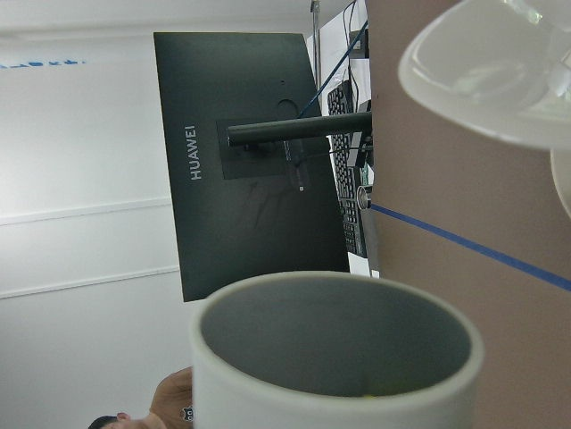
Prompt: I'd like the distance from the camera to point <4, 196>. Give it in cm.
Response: About 222.2 centimetres

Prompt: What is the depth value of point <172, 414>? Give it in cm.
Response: About 190.3 centimetres

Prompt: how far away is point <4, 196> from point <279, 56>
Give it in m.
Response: About 2.043 metres

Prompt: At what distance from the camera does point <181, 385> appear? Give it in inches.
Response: About 75.7 inches

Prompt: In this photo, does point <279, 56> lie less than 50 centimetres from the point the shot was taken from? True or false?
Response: False

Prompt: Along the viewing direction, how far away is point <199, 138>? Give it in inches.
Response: About 30.6 inches

